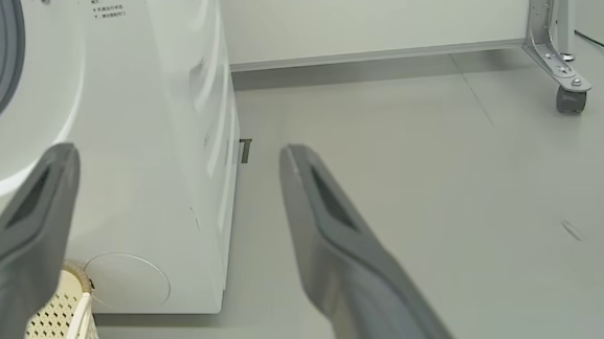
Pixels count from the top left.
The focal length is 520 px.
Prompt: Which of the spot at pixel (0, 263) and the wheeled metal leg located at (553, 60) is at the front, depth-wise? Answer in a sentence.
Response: That's the spot at pixel (0, 263).

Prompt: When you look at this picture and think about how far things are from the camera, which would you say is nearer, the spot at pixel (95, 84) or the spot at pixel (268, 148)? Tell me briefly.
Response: The spot at pixel (95, 84).

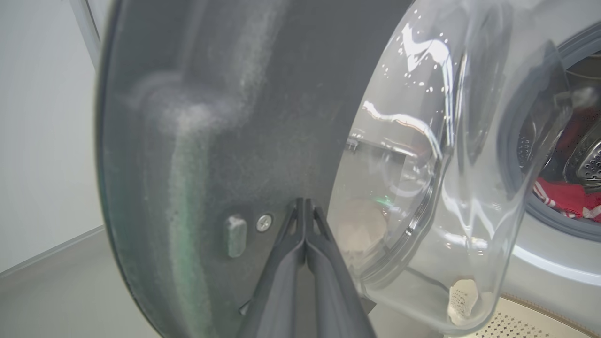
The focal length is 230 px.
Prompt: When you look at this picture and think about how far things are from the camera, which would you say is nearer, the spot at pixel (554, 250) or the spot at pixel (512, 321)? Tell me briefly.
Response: The spot at pixel (554, 250).

